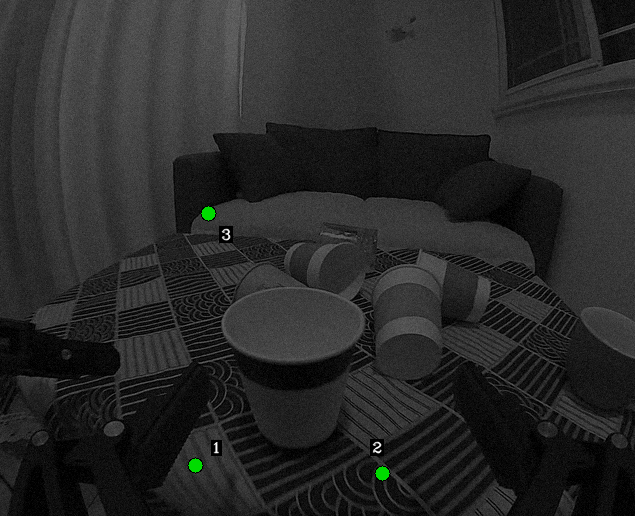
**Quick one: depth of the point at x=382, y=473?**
Depth: 14.4 cm.

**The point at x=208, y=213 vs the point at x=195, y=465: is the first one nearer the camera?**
No

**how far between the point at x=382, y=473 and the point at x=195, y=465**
roughly 11.8 cm

